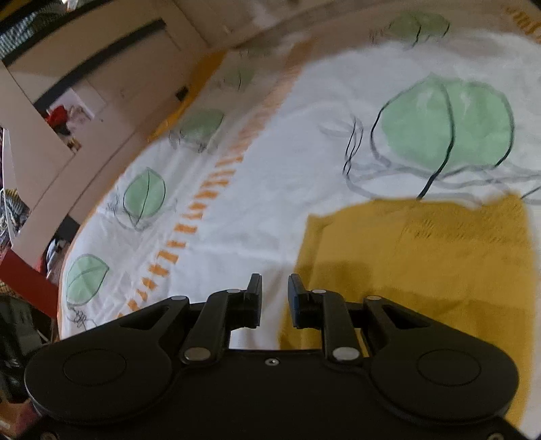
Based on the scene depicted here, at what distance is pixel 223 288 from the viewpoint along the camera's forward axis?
0.987 feet

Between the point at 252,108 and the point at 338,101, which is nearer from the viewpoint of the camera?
the point at 338,101

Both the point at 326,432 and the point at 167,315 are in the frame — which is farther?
the point at 167,315

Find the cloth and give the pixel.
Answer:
(423, 257)

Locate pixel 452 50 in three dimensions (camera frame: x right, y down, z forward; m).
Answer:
(0.405, -0.391, 0.359)

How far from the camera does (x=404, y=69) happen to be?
0.408 metres

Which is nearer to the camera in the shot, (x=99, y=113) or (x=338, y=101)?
(x=338, y=101)

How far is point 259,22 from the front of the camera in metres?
0.843

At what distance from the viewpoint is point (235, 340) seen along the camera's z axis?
24.2 centimetres

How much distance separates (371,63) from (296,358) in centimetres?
65.0

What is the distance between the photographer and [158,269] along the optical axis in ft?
1.343

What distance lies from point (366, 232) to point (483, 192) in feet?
0.447

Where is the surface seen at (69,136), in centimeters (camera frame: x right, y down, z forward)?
(-72.8, -30.9, 64.1)

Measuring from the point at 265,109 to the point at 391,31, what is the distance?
19.25 inches

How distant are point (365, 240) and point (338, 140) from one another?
0.213m

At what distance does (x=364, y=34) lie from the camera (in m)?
0.613

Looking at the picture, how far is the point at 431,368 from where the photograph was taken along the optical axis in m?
0.045

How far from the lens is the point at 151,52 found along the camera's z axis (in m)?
0.834
